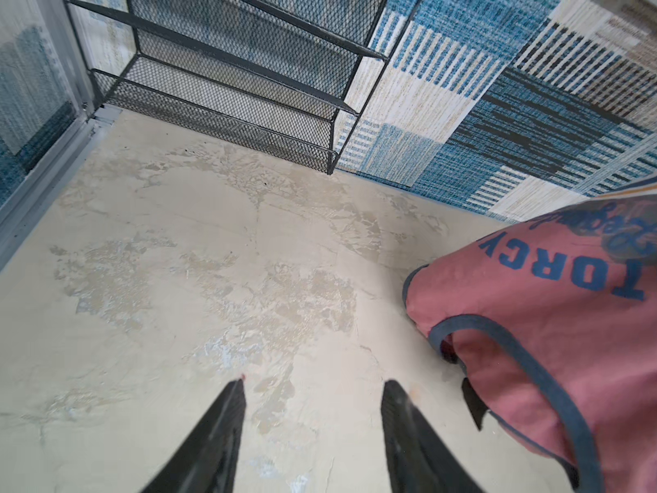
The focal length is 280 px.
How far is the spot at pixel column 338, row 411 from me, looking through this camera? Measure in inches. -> 13.5
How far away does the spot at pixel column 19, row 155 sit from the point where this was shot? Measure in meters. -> 0.366
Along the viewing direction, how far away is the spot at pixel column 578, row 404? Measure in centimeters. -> 23.2
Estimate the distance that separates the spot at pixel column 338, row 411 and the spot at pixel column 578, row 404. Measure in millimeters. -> 228
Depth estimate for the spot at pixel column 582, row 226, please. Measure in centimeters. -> 26.8
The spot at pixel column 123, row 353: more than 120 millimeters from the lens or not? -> yes
